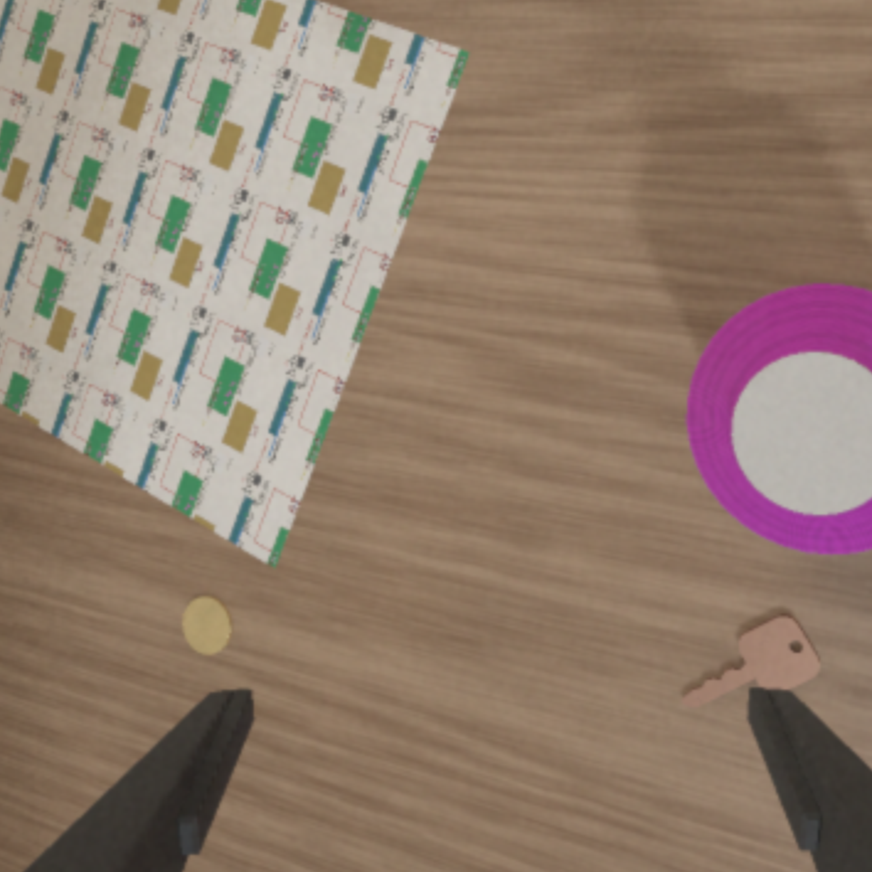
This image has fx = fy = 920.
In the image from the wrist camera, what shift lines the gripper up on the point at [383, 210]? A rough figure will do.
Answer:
45mm to the left, 40mm up
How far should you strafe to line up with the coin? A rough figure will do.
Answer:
119mm to the left
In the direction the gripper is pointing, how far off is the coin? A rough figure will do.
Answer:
222mm
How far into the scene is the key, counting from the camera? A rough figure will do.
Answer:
292mm
